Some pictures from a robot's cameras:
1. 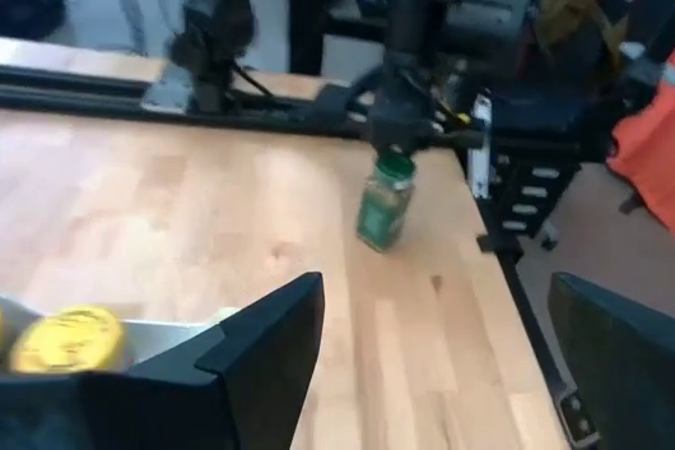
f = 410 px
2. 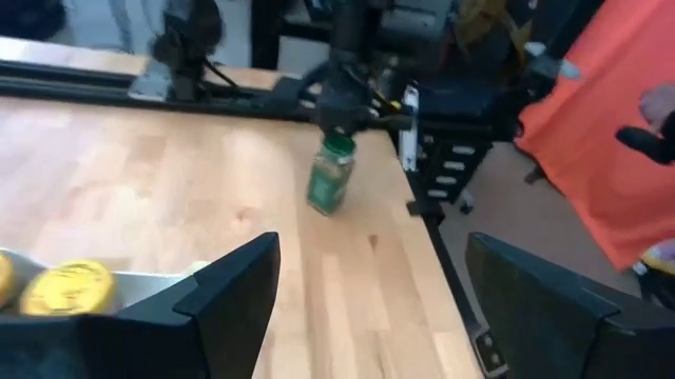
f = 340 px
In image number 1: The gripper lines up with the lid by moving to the left.
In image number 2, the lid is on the left.
